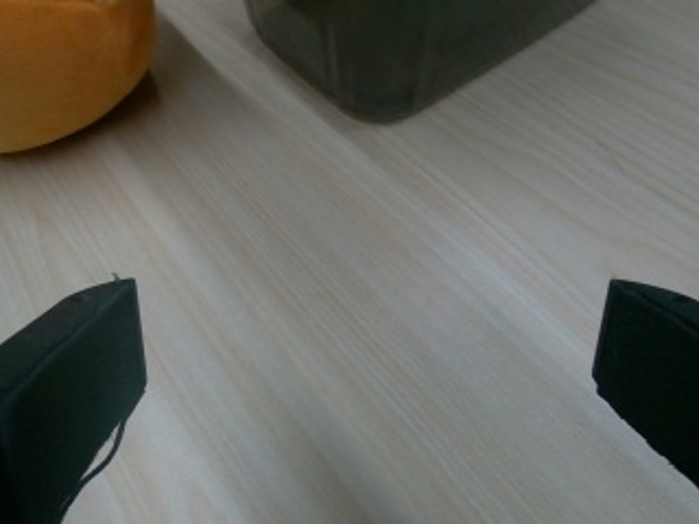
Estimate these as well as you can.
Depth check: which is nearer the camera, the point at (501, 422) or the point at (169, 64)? Measured from the camera, the closer of the point at (501, 422) and the point at (169, 64) is the point at (501, 422).
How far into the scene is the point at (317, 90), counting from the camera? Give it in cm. The camera sees the point at (317, 90) at a depth of 25.3 cm.
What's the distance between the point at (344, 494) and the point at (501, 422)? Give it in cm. The actual distance between the point at (344, 494) and the point at (501, 422) is close to 6.1 cm.
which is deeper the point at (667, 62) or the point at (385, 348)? Comparing the point at (667, 62) with the point at (385, 348), the object at greater depth is the point at (667, 62).
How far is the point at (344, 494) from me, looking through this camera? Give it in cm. Looking through the camera, the point at (344, 494) is about 16.1 cm away.
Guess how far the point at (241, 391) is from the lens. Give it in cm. From the look of it, the point at (241, 391) is 17.8 cm from the camera.
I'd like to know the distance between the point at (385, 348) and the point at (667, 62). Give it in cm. The straight-line distance between the point at (385, 348) and the point at (667, 62) is 22.3 cm.
